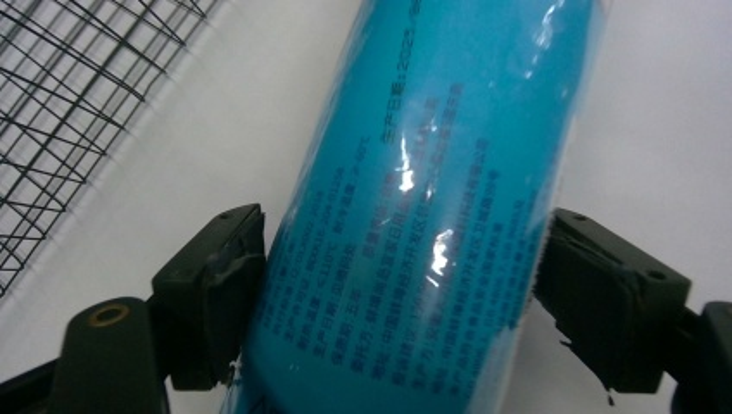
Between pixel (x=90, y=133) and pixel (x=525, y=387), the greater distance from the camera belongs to pixel (x=90, y=133).
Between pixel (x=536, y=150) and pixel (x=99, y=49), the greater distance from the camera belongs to pixel (x=99, y=49).
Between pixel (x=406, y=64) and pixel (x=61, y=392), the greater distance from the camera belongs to pixel (x=406, y=64).
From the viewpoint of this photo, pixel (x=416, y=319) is 7 centimeters away.
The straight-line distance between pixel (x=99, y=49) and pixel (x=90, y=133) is 4 centimeters.
